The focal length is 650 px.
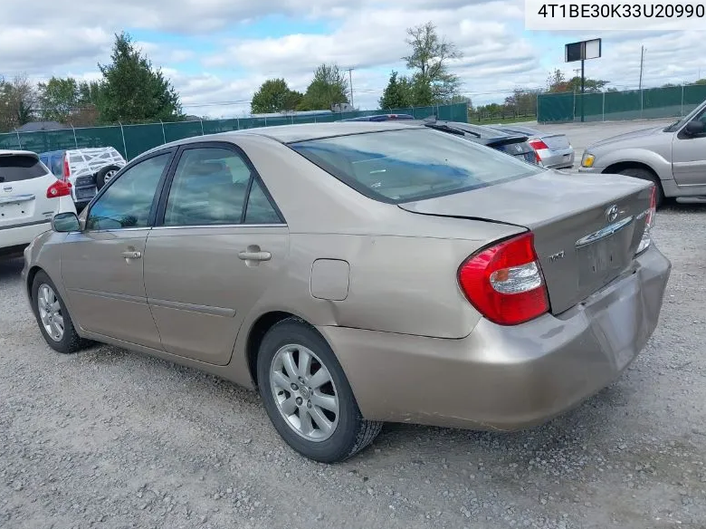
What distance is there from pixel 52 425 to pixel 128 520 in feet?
4.28

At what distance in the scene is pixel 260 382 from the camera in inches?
132

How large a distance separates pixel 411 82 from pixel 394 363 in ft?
166

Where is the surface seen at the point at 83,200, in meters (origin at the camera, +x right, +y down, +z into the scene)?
(-5.32, -1.26, 12.84)

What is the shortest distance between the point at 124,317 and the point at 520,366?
2.73 metres

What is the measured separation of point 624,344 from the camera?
9.51 feet

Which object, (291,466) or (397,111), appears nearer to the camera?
(291,466)

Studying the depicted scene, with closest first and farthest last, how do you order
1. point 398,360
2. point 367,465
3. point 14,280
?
point 398,360
point 367,465
point 14,280

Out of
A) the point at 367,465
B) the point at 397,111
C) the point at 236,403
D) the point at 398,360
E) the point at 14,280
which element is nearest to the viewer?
the point at 398,360

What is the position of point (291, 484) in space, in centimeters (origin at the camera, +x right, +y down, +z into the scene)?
(-29, 103, 304)

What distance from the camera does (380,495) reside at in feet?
9.50

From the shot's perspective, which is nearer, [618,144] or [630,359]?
[630,359]

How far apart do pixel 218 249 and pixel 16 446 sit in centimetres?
164

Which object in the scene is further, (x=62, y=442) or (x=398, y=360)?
(x=62, y=442)

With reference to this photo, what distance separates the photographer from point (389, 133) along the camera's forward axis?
12.5 ft

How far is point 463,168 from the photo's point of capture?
3.43m

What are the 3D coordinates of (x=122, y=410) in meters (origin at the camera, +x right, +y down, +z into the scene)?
(-1.43, 0.90, 4.01)

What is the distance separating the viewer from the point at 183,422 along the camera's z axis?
378cm

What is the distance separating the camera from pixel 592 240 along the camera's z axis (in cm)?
279

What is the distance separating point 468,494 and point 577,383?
704 millimetres

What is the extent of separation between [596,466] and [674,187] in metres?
6.48

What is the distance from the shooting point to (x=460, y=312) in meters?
2.48

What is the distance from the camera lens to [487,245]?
96.8 inches
